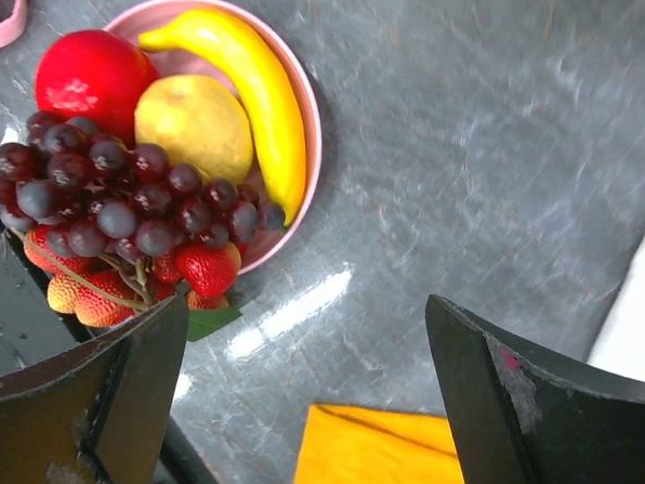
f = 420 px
banana (x, y): (249, 86)
point (412, 157) z-depth: 30.3 cm
the red apple camera distance: 25.6 cm
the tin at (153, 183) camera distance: Tin not found
yellow fruit (x, y): (195, 123)
point (367, 179) camera range: 31.1 cm
